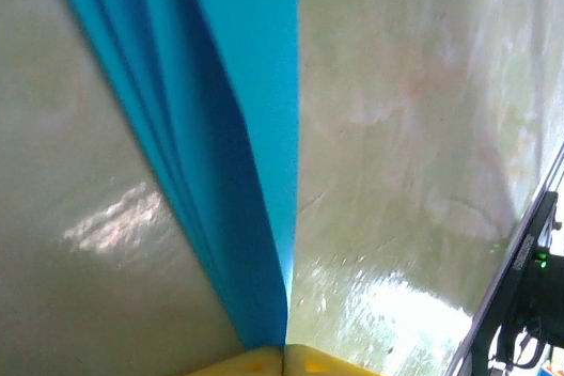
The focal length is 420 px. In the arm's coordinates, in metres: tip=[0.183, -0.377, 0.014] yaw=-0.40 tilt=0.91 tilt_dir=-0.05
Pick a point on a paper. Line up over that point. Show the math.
Paper: at (231, 156)
Where the gripper would land: (283, 339)
Offset right in the image ~ -0.015 m
Offset up in the image ~ 0.043 m
Image right, in the arm's axes = (cos(yaw), sin(yaw)) = (cos(-0.40), sin(-0.40)) = (0.921, -0.389)
Image up, in the arm's axes = (-sin(yaw), cos(yaw)) = (0.389, 0.921)
Move = offset right * image right + offset up * image up = -0.015 * (0.921, -0.389) + 0.043 * (0.389, 0.921) = (0.003, 0.045) m
New position = tip + move = (0.183, -0.377) + (0.003, 0.045) = (0.186, -0.332) m
Distance to move = sqrt(0.003**2 + 0.045**2) = 0.045 m
Lined up to begin with (within 0.02 m)? 0.045 >= 0.02, so no
